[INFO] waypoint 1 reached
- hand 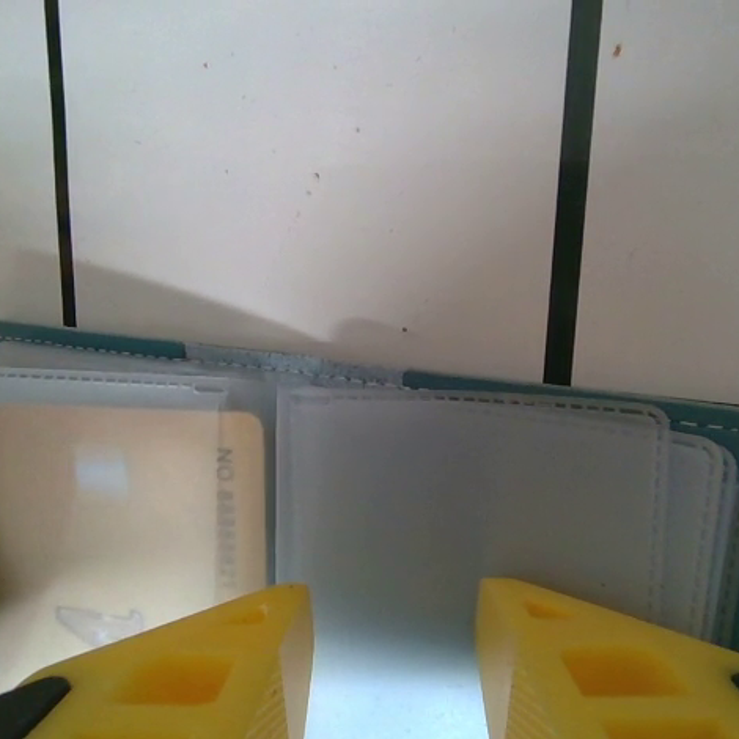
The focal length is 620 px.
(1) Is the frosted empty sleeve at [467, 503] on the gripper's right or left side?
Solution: right
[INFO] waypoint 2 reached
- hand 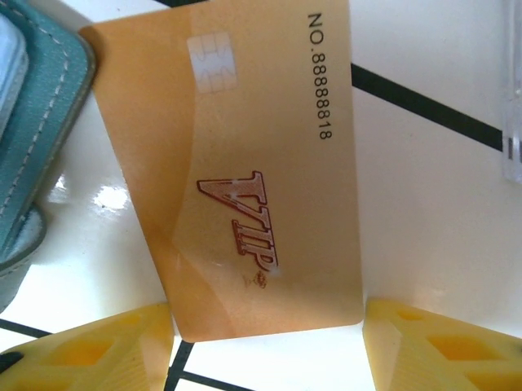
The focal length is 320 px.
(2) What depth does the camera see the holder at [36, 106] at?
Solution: 0.065 m
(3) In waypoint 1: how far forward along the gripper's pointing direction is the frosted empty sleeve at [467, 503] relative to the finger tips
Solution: 0.005 m
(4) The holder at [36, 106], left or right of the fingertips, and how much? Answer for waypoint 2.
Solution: 0.048 m left
